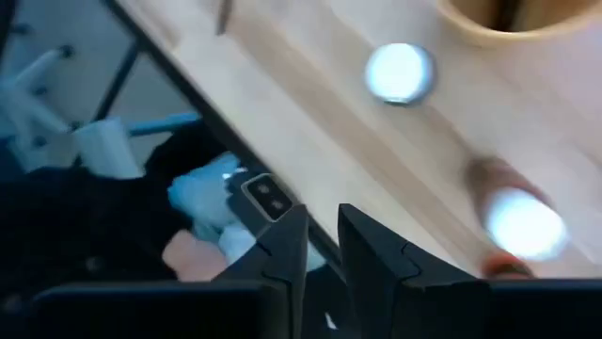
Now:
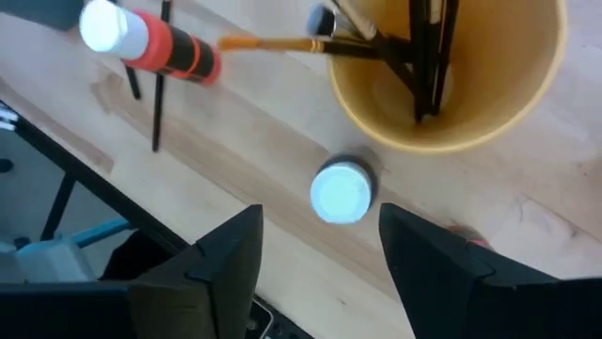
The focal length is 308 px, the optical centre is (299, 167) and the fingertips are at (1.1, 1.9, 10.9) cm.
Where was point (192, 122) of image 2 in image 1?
[260, 10]
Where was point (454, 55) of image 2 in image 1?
out of view
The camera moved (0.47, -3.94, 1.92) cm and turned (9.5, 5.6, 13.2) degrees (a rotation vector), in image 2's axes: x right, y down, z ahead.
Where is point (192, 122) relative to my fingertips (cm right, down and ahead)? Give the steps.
In image 1: (260, 10)
Lens distortion: small
Corrected for the turn = (260, 10) rotated by (-9.5, -5.6, -13.2) degrees = (205, 82)
Parallax in y = 82 - 122 = -40 px
Pixels from centre = 82 - 167 = -85 px
Depth = (focal length * move down - pixels from centre * move ahead) / parallax = (308 * (-3.94) - (-85) * 1.92) / (-40) = (-1213.52 - (-163.2)) / (-40) = -1050.32 / (-40) = 26.3 cm
Right of the camera = (x - centre x) * depth / focal length = (192 - 299) * 26.3 / 308 = -9.1 cm
Down from the camera = (y - centre y) * depth / focal length = (122 - 167) * 26.3 / 308 = -3.8 cm
From the fingertips = (right, down, depth) - fingertips = (-9.1, -3.8, 26.3) - (1.1, 1.9, 10.9) = (-10.2, -5.7, 15.4) cm
Is that point where the fingertips would close? no
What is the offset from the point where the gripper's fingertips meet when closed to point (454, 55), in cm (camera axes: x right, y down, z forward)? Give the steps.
In image 1: out of view, so can't triangulate
Estimated depth ~ 18.3 cm
Right of the camera ~ 9.4 cm
Down from the camera ~ -6.7 cm
From the fingertips = (right, down, depth) - fingertips = (9.4, -6.7, 18.3) - (1.1, 1.9, 10.9) = (8.3, -8.6, 7.4) cm
Is that point where the fingertips would close? no
